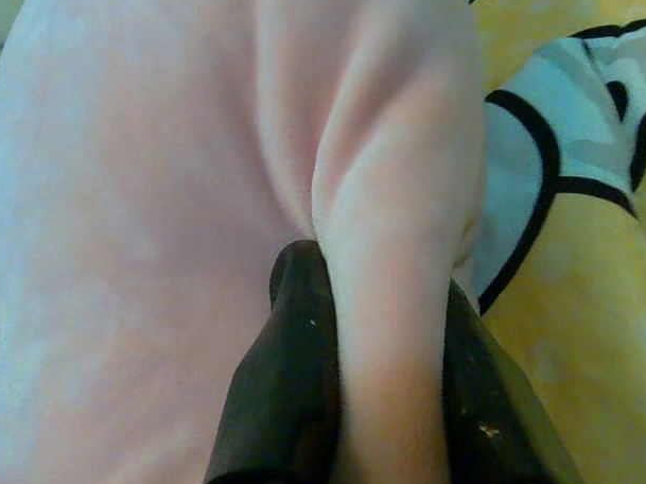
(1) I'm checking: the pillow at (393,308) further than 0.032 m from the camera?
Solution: yes
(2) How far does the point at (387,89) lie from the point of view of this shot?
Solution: 0.08 m
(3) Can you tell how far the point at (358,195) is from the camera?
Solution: 0.07 m
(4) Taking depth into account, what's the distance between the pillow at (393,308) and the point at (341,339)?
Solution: 0.01 m
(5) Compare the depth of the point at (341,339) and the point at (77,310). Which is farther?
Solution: the point at (77,310)
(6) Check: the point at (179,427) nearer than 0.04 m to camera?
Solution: no
